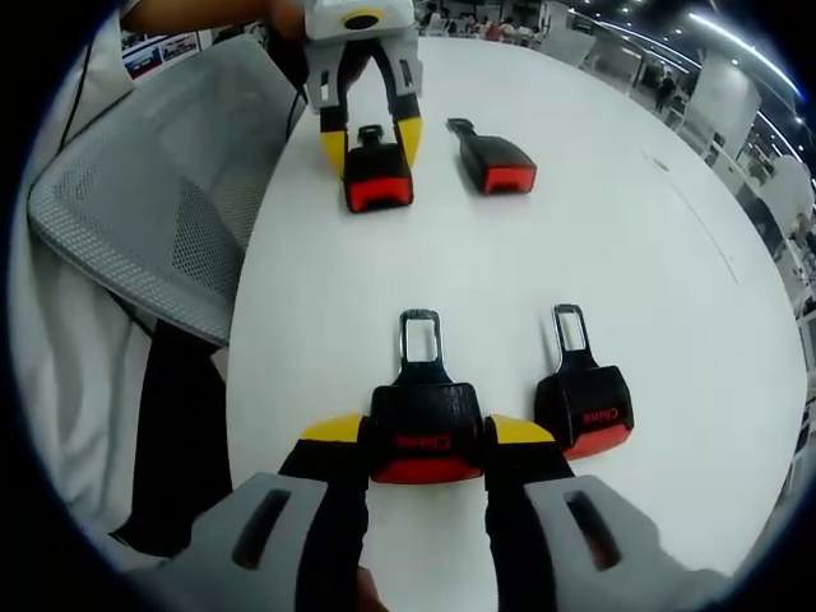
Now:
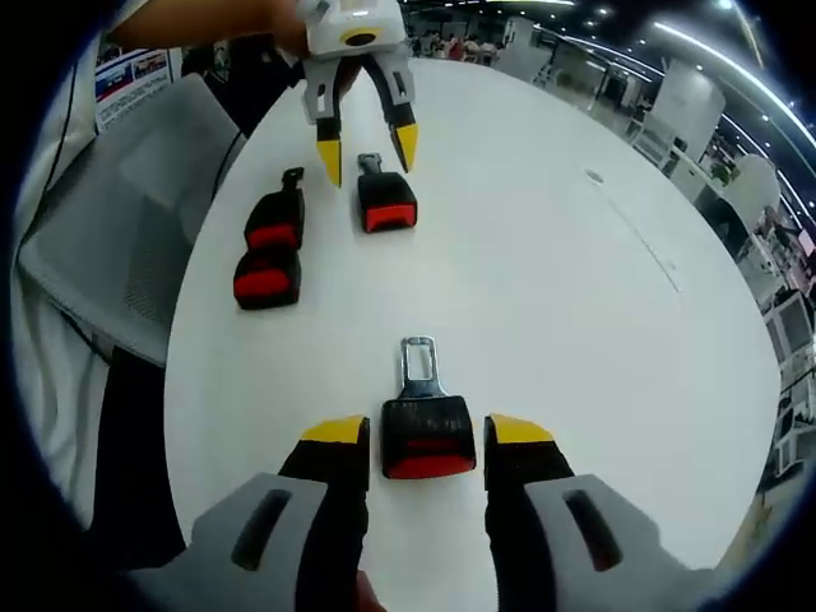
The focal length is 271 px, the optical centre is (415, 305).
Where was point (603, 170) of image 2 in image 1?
[664, 161]
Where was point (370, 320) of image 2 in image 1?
[510, 287]
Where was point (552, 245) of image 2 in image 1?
[643, 229]
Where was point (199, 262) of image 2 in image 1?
[276, 217]
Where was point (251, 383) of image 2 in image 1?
[373, 359]
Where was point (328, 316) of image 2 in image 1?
[464, 281]
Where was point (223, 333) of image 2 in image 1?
[324, 298]
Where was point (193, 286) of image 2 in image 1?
[271, 243]
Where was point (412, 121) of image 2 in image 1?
moved
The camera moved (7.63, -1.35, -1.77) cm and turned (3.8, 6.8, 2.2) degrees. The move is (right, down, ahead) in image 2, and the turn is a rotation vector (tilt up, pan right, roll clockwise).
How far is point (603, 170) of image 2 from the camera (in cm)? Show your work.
Match in image 1: (664, 161)
Lens distortion: too large to triangulate
Depth by eye ≈ 42.7 cm
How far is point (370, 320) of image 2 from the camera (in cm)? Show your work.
Match in image 1: (510, 287)
Lens distortion: small
With the camera's turn undone = (510, 287) rotated by (-3.8, -6.8, -2.2) degrees = (475, 302)
Shift in x = 475 − 370 = 105 px
Pixels from centre = 475 − 415 = 60 px
Depth = (focal length × move right − pixels from centre × move ahead) / shift = (271 × 7.63 − 60 × (-1.77)) / 105 = (2067.73 − (-106.2)) / 105 = 2173.93 / 105 = 20.7 cm
